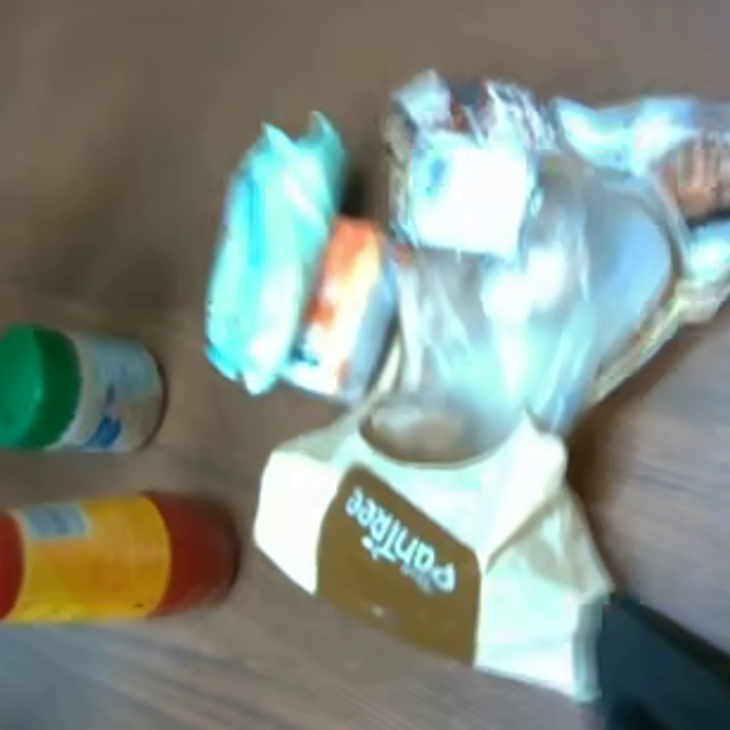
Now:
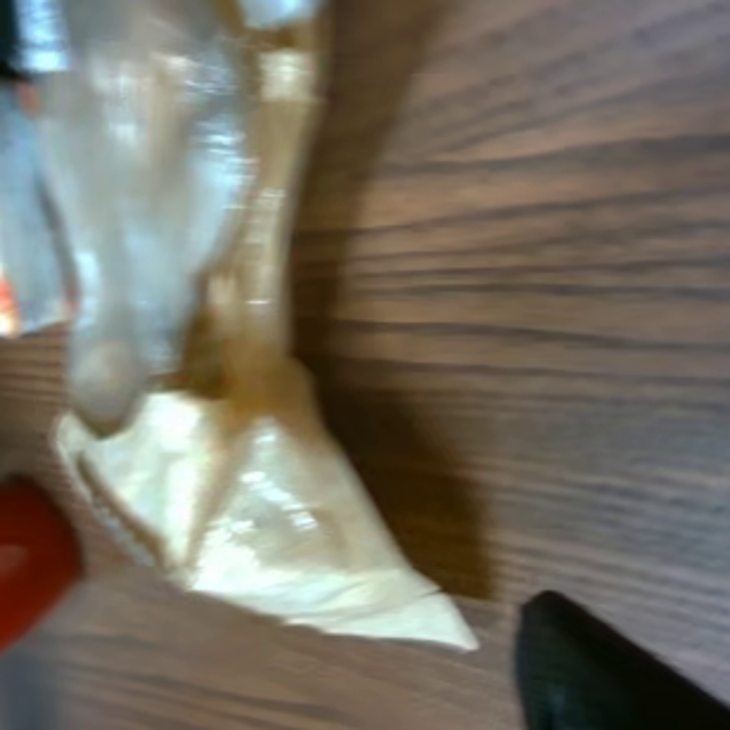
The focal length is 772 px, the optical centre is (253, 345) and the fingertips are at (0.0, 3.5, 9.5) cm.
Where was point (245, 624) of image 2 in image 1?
[369, 680]
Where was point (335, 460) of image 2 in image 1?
[588, 540]
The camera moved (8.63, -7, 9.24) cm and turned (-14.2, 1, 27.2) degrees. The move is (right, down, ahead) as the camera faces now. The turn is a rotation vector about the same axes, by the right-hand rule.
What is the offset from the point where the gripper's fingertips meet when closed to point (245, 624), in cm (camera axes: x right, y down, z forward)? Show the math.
Match in image 1: (369, 680)
Lens distortion: small
With the camera's turn undone = (369, 680) rotated by (14.2, -1, -27.2) degrees = (437, 398)
Disparity in y = 398 - 624 = -226 px
Pixels from centre = 398 - 345 = 53 px
Depth = (focal length * move down - pixels from centre * move ahead) / disparity = (772 * (-7) - 53 * 9.24) / (-226) = (-5404 - 489.72) / (-226) = -5893.72 / (-226) = 26.1 cm
Right of the camera = (x - centre x) * depth / focal length = (245 - 253) * 26.1 / 772 = -0.3 cm
Down from the camera = (y - centre y) * depth / focal length = (624 - 345) * 26.1 / 772 = 9.4 cm
Offset = (right, down, depth) - fingertips = (-0.3, 9.4, 26.1) - (0.0, 3.5, 9.5) = (-0.3, 5.9, 16.6) cm
If I closed now, would that point be between the fingertips? no
